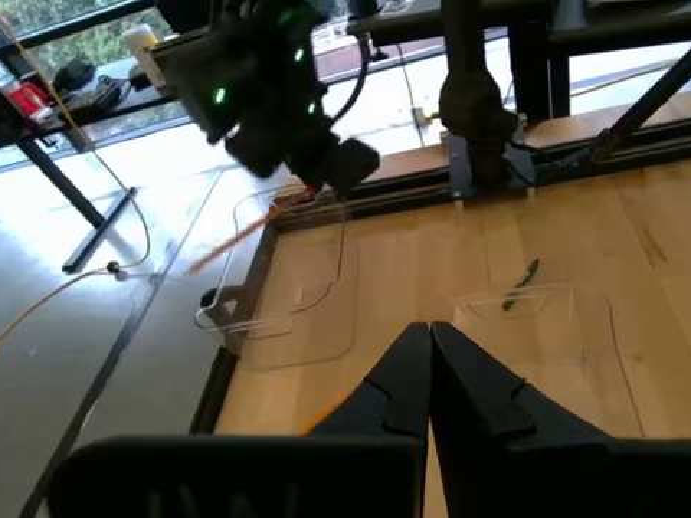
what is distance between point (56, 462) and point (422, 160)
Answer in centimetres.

Roughly 195.8 cm

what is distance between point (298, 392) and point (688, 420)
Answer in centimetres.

Roughly 40.3 cm

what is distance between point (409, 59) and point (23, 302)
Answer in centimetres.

Roughly 291.6 cm

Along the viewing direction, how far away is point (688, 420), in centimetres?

Roughly 38.4 cm

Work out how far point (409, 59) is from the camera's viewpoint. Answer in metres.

Roughly 3.282 m

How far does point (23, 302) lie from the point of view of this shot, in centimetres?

Roughly 293.2 cm

